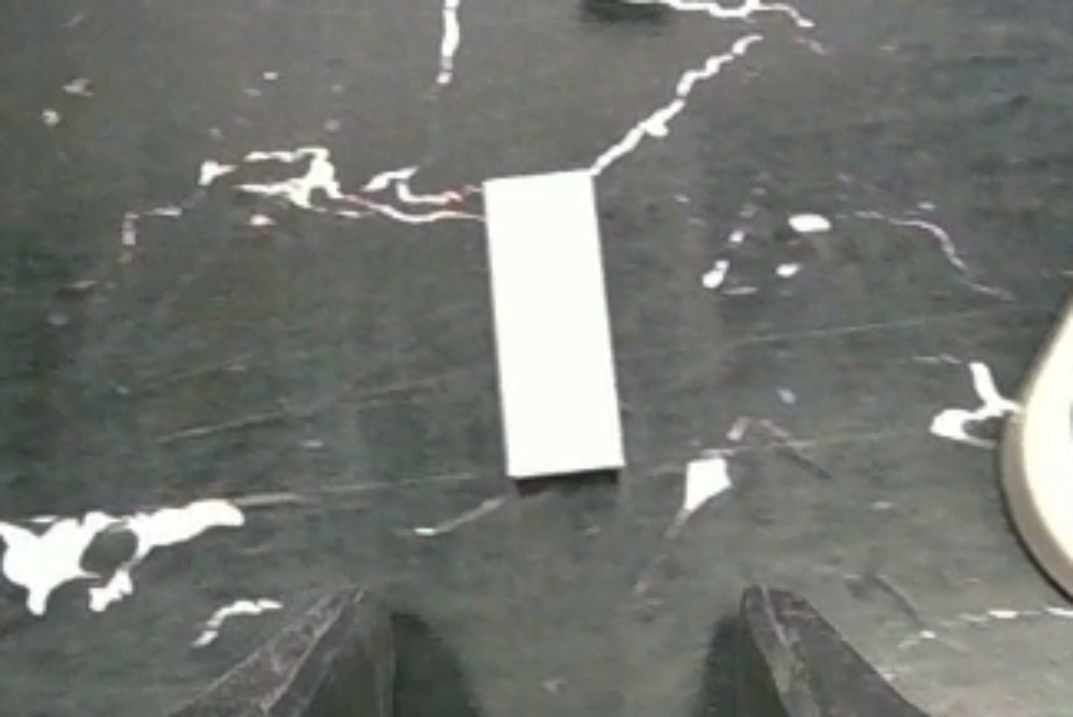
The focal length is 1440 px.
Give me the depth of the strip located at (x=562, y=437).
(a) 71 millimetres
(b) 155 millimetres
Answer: (b) 155 millimetres
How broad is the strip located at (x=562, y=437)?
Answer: 12 millimetres
